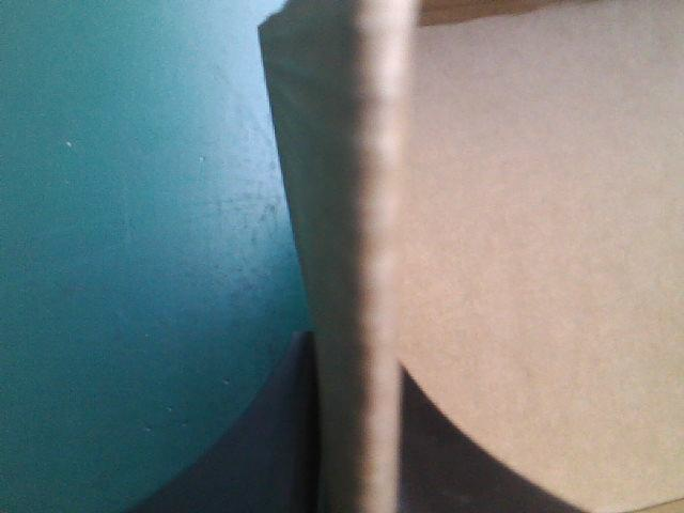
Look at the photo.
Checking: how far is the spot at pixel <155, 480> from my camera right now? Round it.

approximately 26 cm

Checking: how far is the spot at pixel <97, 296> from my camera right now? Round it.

approximately 27 cm

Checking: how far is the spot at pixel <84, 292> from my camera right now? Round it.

approximately 27 cm

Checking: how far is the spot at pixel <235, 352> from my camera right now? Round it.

approximately 28 cm

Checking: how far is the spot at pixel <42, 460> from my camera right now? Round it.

approximately 26 cm

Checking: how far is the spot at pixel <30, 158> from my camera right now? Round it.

approximately 27 cm

